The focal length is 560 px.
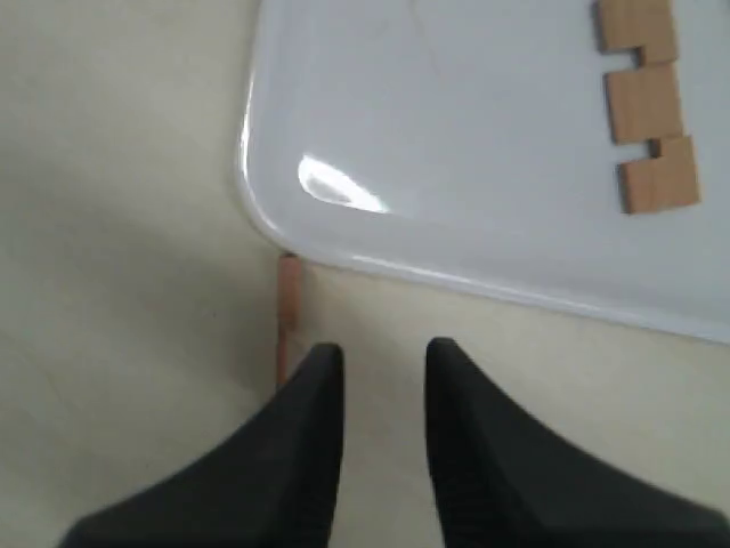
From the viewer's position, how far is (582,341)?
19.9cm

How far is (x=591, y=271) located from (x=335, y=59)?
0.375 ft

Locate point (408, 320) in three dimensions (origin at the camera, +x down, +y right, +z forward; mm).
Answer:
(23, 15, 191)

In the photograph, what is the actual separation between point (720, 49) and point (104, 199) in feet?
0.727

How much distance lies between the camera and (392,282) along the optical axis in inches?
7.49

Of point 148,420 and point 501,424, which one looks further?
point 148,420

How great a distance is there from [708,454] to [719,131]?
0.117 m

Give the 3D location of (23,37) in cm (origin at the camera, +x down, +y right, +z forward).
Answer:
(-6.7, -10.6, 17.6)

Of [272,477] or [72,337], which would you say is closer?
[272,477]

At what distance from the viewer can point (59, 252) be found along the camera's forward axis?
17.6cm

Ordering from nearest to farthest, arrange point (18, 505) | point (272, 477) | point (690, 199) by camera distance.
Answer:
point (272, 477)
point (18, 505)
point (690, 199)

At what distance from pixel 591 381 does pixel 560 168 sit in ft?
0.249

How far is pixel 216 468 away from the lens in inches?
2.71

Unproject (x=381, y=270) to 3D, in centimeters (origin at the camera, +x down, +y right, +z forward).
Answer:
(0.6, 0.6, 18.5)

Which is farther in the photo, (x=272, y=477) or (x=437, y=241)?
(x=437, y=241)

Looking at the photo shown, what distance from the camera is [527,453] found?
7.2 centimetres

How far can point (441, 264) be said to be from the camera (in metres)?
0.190

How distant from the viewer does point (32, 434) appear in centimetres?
17.5

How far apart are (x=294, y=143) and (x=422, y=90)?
47mm

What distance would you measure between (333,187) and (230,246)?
1.52 inches

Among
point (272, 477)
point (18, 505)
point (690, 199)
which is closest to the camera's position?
point (272, 477)

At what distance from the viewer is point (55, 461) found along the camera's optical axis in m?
0.176

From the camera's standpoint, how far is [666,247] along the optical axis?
0.203m
